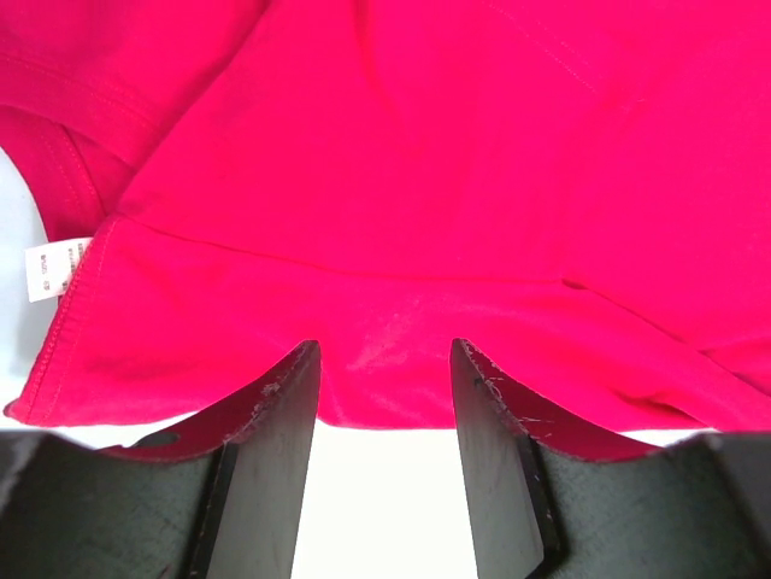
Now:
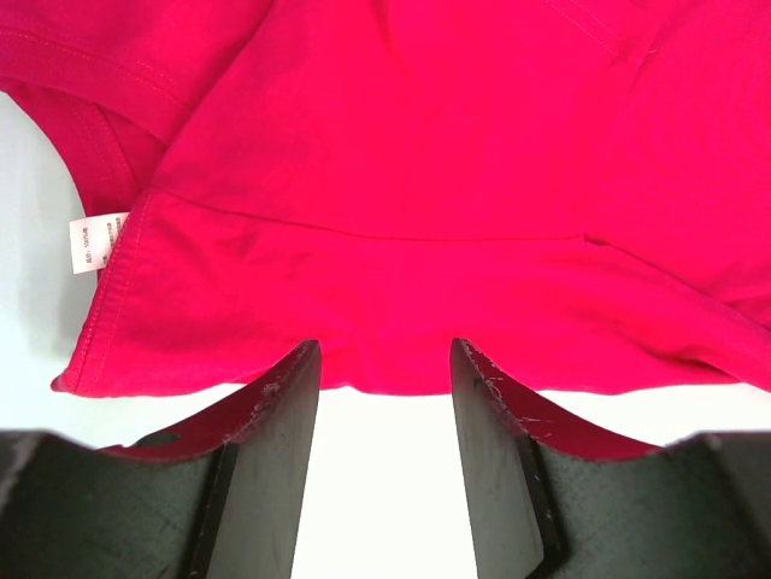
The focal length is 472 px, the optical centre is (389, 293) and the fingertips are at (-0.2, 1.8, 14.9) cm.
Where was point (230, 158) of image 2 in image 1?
[200, 186]
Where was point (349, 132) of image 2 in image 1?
[326, 163]
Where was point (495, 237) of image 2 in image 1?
[474, 277]
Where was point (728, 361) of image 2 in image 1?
[698, 407]
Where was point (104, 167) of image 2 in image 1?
[68, 189]
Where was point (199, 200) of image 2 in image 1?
[166, 229]
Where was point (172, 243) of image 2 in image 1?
[137, 271]
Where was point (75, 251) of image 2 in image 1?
[31, 279]
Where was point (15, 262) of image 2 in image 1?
out of view
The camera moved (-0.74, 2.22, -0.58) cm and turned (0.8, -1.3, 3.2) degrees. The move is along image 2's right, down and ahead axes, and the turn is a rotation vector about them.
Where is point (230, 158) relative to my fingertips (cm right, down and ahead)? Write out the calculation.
Same point in image 1: (200, 186)
Lens distortion: small
Corrected for the turn = (200, 186) rotated by (-0.8, 1.3, -3.2) degrees = (207, 204)
Parallax in y = 204 - 158 = 46 px
Pixels from centre = 204 - 293 = -89 px
Depth = (focal length × move down - pixels from centre × move ahead) / parallax = (472 × 2.22 - (-89) × (-0.58)) / 46 = (1047.84 - 51.62) / 46 = 996.22 / 46 = 21.7 cm
Right of the camera = (x - centre x) × depth / focal length = (230 - 389) × 21.7 / 472 = -7.3 cm
Down from the camera = (y - centre y) × depth / focal length = (158 - 293) × 21.7 / 472 = -6.2 cm
From the fingertips = (right, down, depth) - fingertips = (-7.3, -6.2, 21.7) - (-0.2, 1.8, 14.9) = (-7.1, -8.0, 6.8) cm
Is that point where the fingertips would close? no
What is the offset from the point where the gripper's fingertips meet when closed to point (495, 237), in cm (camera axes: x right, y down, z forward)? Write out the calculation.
Same point in image 1: (474, 277)
Lens distortion: small
Corrected for the turn = (474, 277) rotated by (-0.8, 1.3, -3.2) degrees = (484, 278)
Parallax in y = 278 - 237 = 41 px
Pixels from centre = 278 - 293 = -15 px
Depth = (focal length × move down - pixels from centre × move ahead) / parallax = (472 × 2.22 - (-15) × (-0.58)) / 41 = (1047.84 - 8.7) / 41 = 1039.14 / 41 = 25.3 cm
Right of the camera = (x - centre x) × depth / focal length = (495 - 389) × 25.3 / 472 = 5.7 cm
Down from the camera = (y - centre y) × depth / focal length = (237 - 293) × 25.3 / 472 = -3.0 cm
From the fingertips = (right, down, depth) - fingertips = (5.7, -3.0, 25.3) - (-0.2, 1.8, 14.9) = (5.9, -4.8, 10.4) cm
Is that point where the fingertips would close? no
